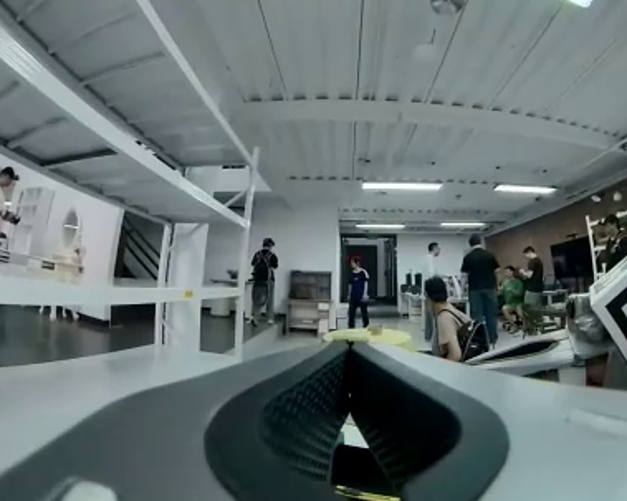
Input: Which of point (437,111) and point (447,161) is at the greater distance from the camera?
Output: point (447,161)
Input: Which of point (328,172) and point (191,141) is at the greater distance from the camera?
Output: point (328,172)
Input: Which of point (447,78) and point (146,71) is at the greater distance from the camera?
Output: point (447,78)
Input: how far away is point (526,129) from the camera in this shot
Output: 1.95 m
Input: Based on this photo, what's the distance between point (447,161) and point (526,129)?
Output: 1.22 m
